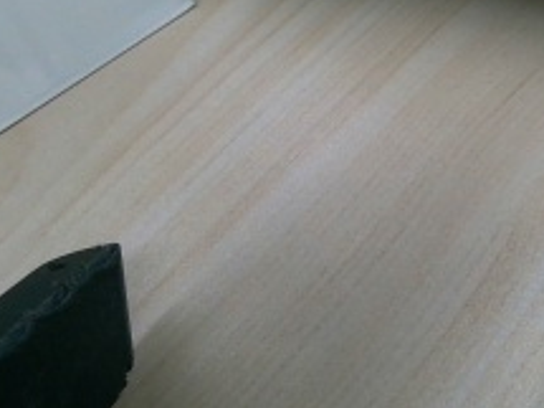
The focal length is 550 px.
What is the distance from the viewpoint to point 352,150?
0.388 ft

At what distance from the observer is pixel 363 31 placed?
0.136 metres

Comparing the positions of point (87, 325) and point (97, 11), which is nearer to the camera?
point (87, 325)

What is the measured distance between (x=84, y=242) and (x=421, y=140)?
2.87 inches

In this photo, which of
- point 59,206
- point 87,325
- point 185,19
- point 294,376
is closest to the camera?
point 87,325

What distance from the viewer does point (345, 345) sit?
97mm

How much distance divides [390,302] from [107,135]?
72mm

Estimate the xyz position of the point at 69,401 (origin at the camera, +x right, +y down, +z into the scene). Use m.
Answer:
(-0.025, 0.025, 0.071)

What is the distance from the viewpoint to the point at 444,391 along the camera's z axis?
91mm

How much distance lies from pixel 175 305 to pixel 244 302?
0.042 feet

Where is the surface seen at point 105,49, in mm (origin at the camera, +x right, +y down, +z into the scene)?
(-40, -37, 139)

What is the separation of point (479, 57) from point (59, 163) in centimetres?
9.9

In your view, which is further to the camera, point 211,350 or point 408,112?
point 408,112

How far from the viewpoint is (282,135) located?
12.2cm

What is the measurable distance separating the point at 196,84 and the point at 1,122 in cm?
4.4

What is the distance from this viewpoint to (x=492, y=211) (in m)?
0.108

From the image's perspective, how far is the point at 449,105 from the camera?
0.122 metres

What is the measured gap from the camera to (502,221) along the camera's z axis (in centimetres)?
10.6

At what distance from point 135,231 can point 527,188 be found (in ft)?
0.265

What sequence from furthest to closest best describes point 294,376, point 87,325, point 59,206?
point 59,206 > point 294,376 > point 87,325

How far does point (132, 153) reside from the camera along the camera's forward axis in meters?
0.123

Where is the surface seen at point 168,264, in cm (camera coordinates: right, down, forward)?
(-2.0, 1.2, 10.9)

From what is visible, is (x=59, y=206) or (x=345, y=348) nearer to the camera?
(x=345, y=348)
